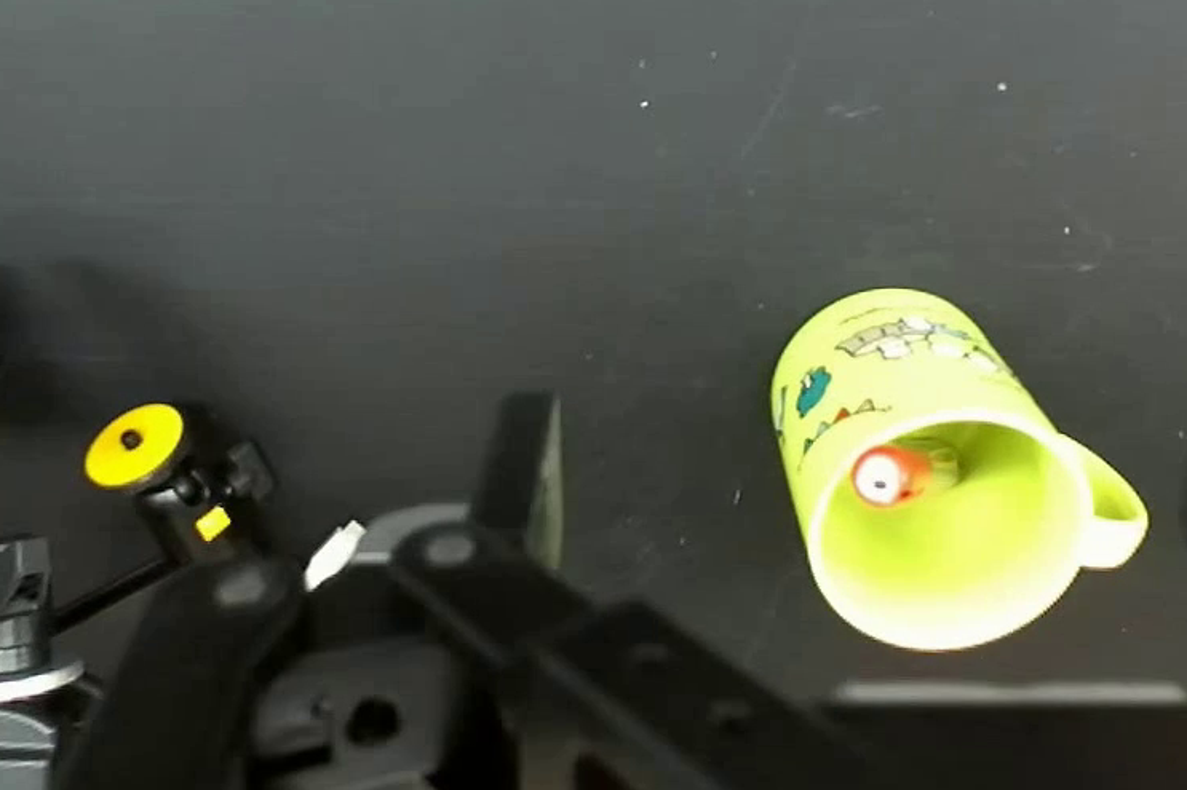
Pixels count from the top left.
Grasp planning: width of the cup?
12 centimetres
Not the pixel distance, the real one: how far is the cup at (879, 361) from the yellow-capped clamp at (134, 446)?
25 centimetres
